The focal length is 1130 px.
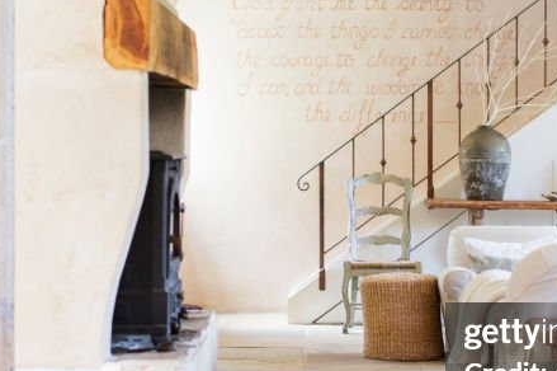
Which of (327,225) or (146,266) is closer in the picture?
(146,266)

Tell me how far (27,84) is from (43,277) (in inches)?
26.4

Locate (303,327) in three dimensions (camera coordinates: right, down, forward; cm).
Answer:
(19, 107, 852)

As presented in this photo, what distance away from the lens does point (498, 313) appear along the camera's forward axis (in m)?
5.13

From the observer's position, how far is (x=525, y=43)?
30.4 ft

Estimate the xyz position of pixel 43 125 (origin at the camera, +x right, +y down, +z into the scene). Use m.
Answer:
(-0.81, -0.21, 3.93)

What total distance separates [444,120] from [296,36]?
55.0 inches

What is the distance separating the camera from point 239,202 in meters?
9.23

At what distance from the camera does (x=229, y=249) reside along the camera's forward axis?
9.23 metres

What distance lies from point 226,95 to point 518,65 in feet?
7.89

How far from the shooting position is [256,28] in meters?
9.23

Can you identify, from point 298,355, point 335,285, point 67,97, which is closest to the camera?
point 67,97

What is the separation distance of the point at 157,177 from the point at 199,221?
4.76m

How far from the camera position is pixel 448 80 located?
9.20 metres

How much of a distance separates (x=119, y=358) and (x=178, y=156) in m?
1.21

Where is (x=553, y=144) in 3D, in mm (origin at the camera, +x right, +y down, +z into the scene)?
(2158, -323, 8765)

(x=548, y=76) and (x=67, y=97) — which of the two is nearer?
(x=67, y=97)

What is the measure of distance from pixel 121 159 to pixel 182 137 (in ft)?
4.52

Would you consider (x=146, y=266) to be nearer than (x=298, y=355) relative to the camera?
Yes

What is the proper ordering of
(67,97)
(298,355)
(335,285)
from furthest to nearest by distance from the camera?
(335,285)
(298,355)
(67,97)

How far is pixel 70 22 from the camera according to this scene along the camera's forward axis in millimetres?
3940

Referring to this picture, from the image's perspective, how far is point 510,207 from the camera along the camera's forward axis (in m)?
8.16

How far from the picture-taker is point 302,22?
30.3 ft
